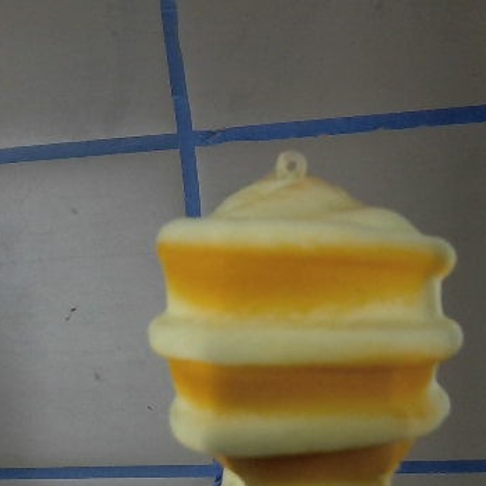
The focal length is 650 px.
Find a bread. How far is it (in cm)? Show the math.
Pixel: (300, 375)
Endpoints: (162, 268), (434, 429)
Size in the image = sqrt((434 - 162)^2 + (429 - 268)^2) = 316 px
Actual size ≈ 6.2 cm
Depth = focal length * actual size / size in the image = 650 * 6.2 / 316 = 12.8 cm
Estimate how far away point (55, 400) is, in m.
0.48
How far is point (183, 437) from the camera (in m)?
0.13
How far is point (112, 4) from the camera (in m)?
0.40
